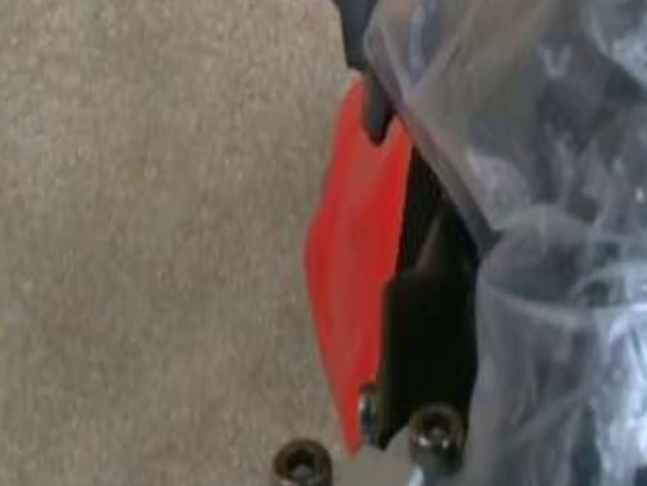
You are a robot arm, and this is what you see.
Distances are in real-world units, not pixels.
The point at 128,188 and the point at 60,36 sit about 0.077 metres from each other.
The point at 17,411 has a depth from the camera of 0.382 metres.
Seen from the camera, the point at 128,188 lies at a depth of 0.411 metres.
The point at 17,411 and the point at 507,481 are 0.351 metres apart.
The point at 46,223 appears at a camera distance of 0.400 metres.
